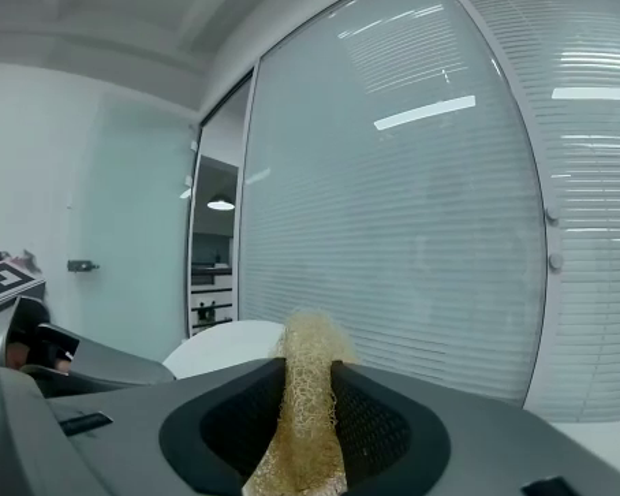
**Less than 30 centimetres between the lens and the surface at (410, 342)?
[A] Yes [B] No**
B

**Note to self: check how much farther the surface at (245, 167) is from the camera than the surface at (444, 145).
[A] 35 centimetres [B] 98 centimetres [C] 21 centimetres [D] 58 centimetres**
D

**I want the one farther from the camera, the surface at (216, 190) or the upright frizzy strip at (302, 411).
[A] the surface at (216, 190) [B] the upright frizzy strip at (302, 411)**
A

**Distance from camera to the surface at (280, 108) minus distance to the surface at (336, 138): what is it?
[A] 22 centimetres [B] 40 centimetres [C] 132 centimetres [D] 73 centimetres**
A

